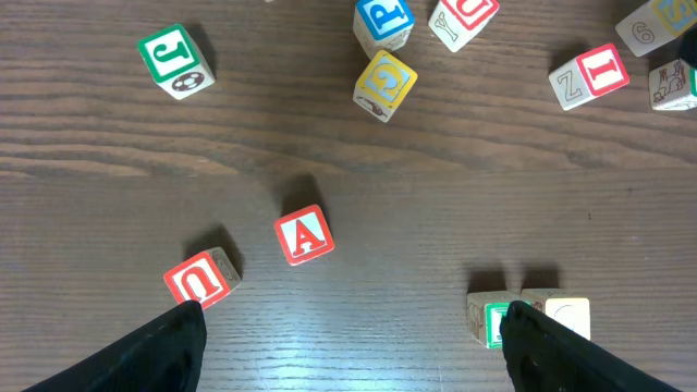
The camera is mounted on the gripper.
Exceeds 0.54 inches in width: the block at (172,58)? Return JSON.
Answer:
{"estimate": true}
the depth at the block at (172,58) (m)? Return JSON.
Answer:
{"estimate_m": 0.215}
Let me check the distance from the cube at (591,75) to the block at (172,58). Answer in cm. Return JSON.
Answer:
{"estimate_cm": 27.0}
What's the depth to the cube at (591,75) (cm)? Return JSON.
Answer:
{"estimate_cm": 23.3}
